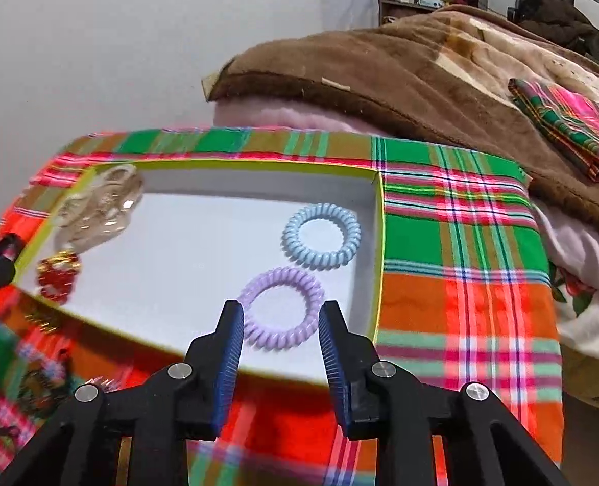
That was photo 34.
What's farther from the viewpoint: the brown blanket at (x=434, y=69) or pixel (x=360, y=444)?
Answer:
Depth comparison of the brown blanket at (x=434, y=69) and pixel (x=360, y=444): the farther is the brown blanket at (x=434, y=69).
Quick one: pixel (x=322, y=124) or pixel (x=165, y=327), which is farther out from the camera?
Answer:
In terms of distance to the camera, between pixel (x=165, y=327) and pixel (x=322, y=124) the larger belongs to pixel (x=322, y=124).
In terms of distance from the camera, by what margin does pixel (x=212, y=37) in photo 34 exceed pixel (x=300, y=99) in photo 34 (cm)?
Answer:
Seen from the camera, pixel (x=212, y=37) in photo 34 lies further off than pixel (x=300, y=99) in photo 34 by about 56.1 cm.
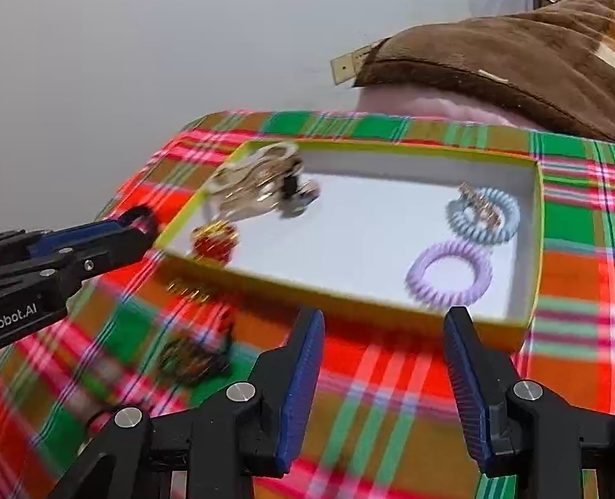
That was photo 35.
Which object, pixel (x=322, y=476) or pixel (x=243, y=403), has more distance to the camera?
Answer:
Between pixel (x=322, y=476) and pixel (x=243, y=403), the greater distance from the camera belongs to pixel (x=322, y=476).
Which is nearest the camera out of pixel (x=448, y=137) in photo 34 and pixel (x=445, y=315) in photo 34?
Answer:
Weighing pixel (x=448, y=137) in photo 34 against pixel (x=445, y=315) in photo 34 for camera distance, the nearer is pixel (x=445, y=315) in photo 34.
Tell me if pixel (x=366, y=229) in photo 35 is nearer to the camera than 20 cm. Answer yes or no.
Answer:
no
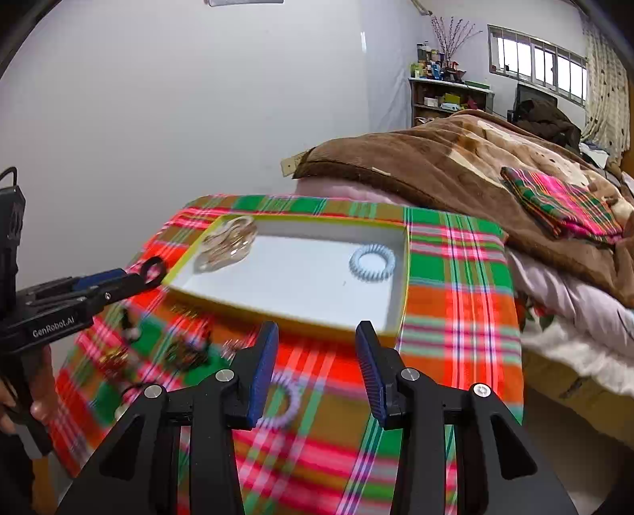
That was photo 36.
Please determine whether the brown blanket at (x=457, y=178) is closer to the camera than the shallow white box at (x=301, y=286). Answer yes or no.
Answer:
no
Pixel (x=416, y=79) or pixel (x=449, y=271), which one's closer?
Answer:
When pixel (x=449, y=271) and pixel (x=416, y=79) are compared by distance to the camera, the closer is pixel (x=449, y=271).
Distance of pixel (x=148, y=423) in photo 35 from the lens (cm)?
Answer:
In camera coordinates, pixel (x=148, y=423) in photo 35 has a depth of 7.5 cm.
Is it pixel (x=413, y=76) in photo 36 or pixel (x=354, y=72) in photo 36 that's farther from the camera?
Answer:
When pixel (x=413, y=76) in photo 36 and pixel (x=354, y=72) in photo 36 are compared by camera distance, the farther is pixel (x=413, y=76) in photo 36.
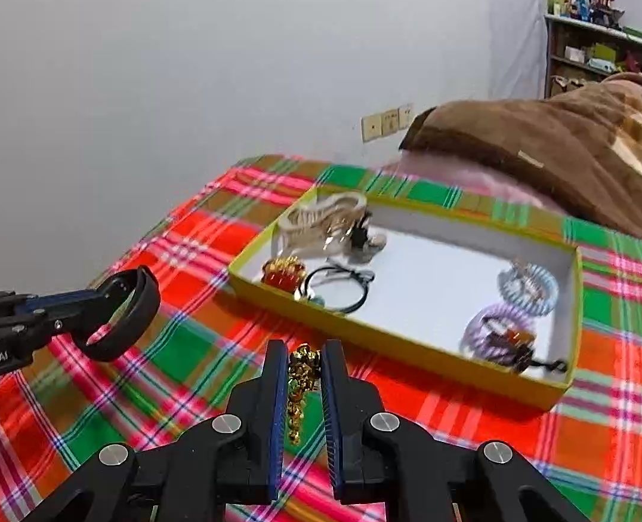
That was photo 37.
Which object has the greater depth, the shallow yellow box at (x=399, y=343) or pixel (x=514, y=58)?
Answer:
Checking the shallow yellow box at (x=399, y=343) against pixel (x=514, y=58), the farther from the camera turns out to be pixel (x=514, y=58).
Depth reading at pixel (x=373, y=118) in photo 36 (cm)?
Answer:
The z-distance from the camera to pixel (x=373, y=118) in photo 36 is 153.5 cm.
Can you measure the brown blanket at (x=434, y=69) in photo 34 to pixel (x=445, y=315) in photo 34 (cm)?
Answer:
distance from the brown blanket at (x=434, y=69) in photo 34 to pixel (x=445, y=315) in photo 34 is roughly 44.4 cm
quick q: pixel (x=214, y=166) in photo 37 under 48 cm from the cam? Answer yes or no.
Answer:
no
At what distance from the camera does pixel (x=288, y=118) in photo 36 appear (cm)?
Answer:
Pixel (x=288, y=118) in photo 36 is at a depth of 107.8 cm.
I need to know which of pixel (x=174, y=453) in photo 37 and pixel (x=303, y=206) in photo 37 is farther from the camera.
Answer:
Measured from the camera, the farther of pixel (x=174, y=453) in photo 37 and pixel (x=303, y=206) in photo 37 is pixel (x=303, y=206) in photo 37.
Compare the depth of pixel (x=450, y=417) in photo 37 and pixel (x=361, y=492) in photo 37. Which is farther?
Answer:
Of pixel (x=450, y=417) in photo 37 and pixel (x=361, y=492) in photo 37, the one with the larger depth is pixel (x=450, y=417) in photo 37.
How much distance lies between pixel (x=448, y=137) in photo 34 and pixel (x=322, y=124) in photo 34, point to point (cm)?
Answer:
distance from pixel (x=448, y=137) in photo 34 to pixel (x=322, y=124) in photo 34 is roughly 15.7 cm
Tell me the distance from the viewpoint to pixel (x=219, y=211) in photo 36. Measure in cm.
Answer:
Seen from the camera, pixel (x=219, y=211) in photo 36 lies at a depth of 44.0 cm.
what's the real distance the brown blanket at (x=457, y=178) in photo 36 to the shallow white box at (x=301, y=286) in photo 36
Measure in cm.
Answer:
The real-world distance between the brown blanket at (x=457, y=178) in photo 36 and the shallow white box at (x=301, y=286) in photo 36 is approximately 45.1 cm.
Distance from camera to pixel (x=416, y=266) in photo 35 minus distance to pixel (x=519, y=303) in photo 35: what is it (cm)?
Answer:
With pixel (x=519, y=303) in photo 35 set to zero depth, pixel (x=416, y=266) in photo 35 sits at 4.2 cm.
